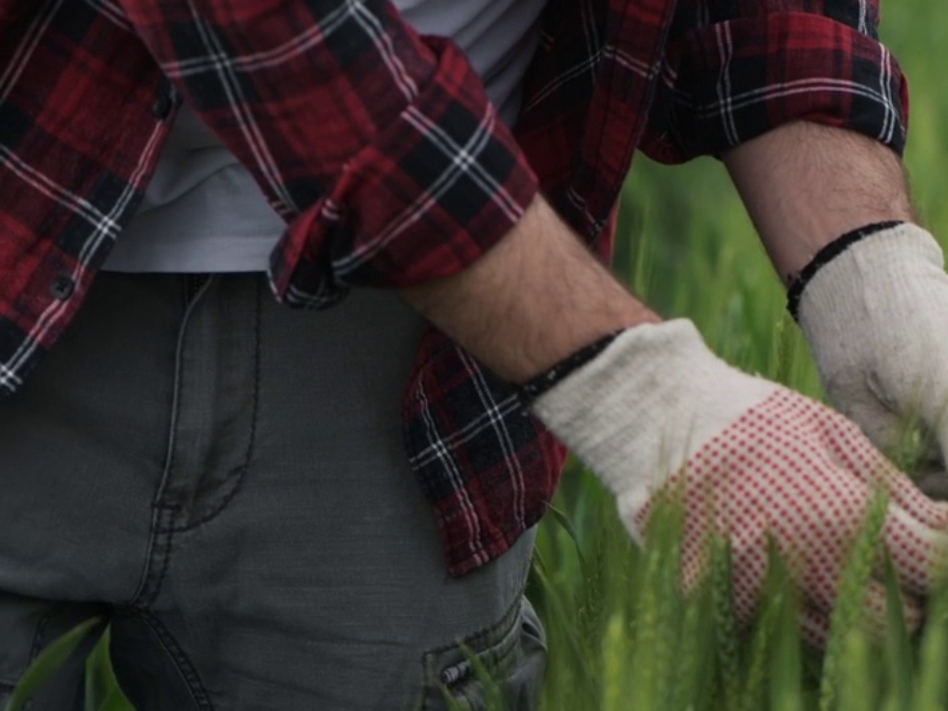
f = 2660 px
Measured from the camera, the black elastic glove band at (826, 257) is 1.33 m away.
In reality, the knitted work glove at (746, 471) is 0.09 m wide.
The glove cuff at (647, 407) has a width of 0.08 m.
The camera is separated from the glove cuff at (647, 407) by 1.16 m.
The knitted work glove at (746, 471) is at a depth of 1.14 m.
